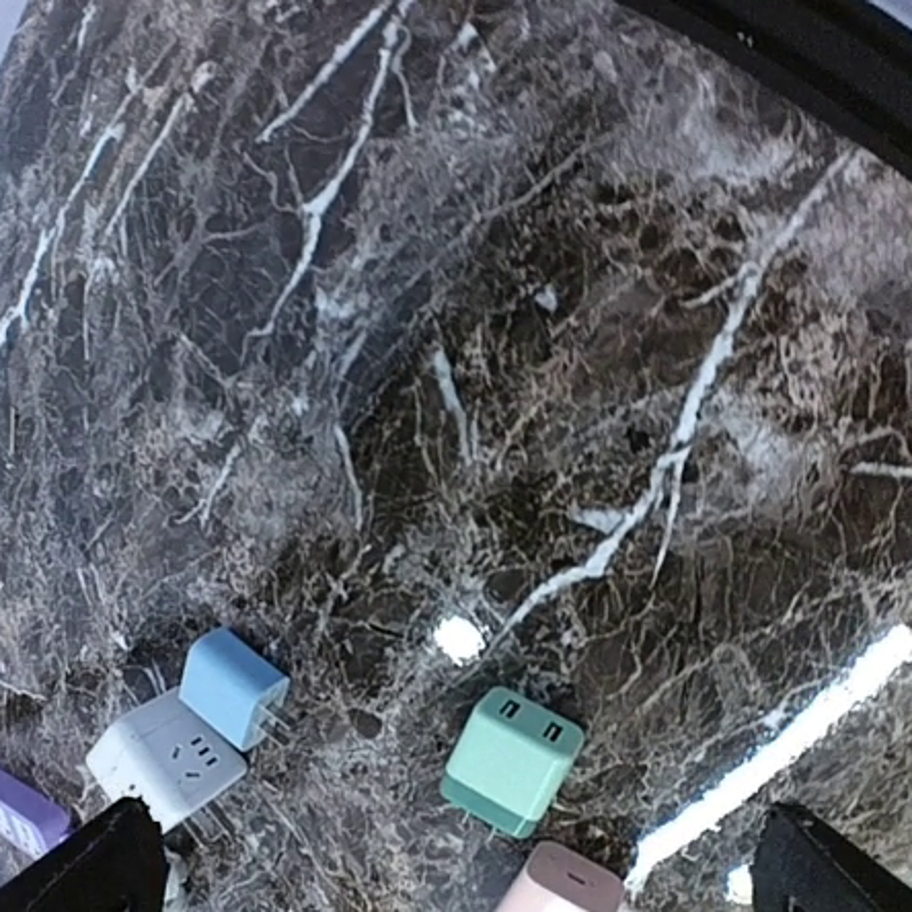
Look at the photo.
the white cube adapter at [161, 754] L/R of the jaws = Left.
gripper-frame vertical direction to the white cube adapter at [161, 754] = Down.
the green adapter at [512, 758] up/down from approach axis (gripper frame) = Down 10.1 centimeters.
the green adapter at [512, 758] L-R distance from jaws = Right 1.8 centimeters.
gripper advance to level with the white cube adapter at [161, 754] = 15.6 centimeters.
